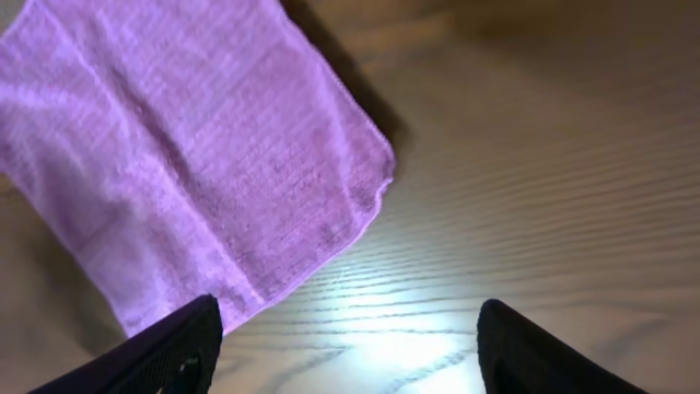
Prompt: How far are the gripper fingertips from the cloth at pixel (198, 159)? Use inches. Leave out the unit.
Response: 8.1

